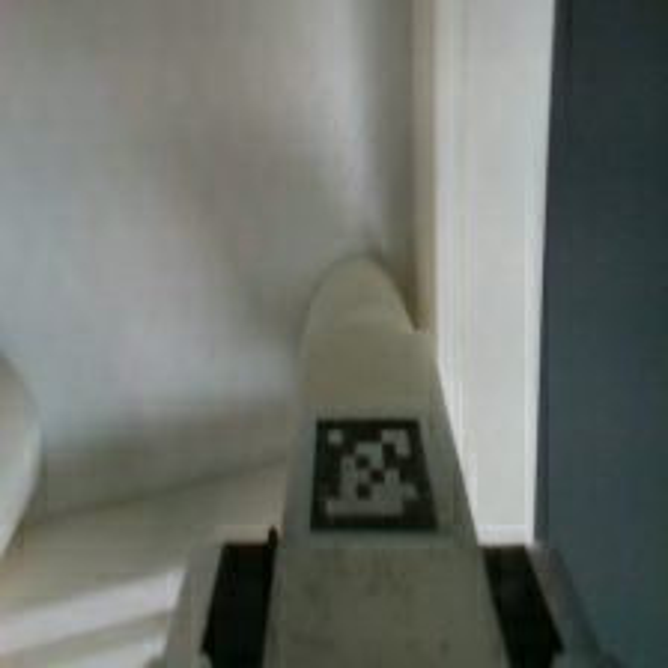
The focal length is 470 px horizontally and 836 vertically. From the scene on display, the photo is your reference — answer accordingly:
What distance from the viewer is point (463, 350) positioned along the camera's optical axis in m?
0.120

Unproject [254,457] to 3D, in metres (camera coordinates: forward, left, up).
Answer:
(0.150, 0.027, -0.023)

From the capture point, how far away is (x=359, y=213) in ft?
0.450

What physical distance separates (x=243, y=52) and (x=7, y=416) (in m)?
0.087

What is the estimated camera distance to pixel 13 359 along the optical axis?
0.451ft

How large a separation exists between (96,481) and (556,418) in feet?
0.491

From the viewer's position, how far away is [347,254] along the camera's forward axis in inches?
5.49

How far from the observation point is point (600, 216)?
0.147 m

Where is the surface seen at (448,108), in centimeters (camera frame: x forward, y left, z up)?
(10.8, -2.5, 2.8)

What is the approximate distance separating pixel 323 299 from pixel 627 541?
127mm

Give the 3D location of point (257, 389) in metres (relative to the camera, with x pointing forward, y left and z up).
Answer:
(0.146, 0.025, -0.011)

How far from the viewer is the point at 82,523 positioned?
0.145 metres

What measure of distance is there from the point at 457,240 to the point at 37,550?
13.1cm

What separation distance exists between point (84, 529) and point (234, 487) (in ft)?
0.148

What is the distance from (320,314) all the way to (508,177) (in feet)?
0.174

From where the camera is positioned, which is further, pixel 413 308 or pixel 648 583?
pixel 648 583

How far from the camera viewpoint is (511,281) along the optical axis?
0.117m

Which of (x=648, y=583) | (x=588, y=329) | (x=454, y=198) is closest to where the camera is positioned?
(x=454, y=198)

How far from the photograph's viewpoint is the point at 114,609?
128 mm

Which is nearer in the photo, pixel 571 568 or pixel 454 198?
pixel 454 198

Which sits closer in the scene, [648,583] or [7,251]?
[7,251]

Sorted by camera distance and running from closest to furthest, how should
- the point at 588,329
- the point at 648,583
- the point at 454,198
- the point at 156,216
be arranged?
the point at 454,198, the point at 156,216, the point at 588,329, the point at 648,583

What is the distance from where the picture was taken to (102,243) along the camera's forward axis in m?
0.133
